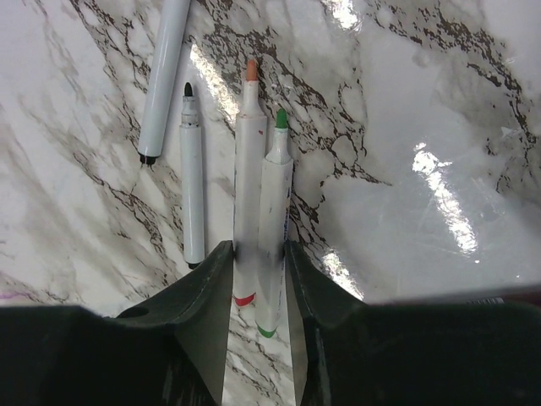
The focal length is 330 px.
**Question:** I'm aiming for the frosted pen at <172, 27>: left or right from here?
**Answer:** left

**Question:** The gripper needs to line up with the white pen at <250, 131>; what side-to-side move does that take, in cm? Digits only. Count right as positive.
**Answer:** -0.2

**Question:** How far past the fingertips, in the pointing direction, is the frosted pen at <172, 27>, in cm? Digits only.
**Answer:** 5.2

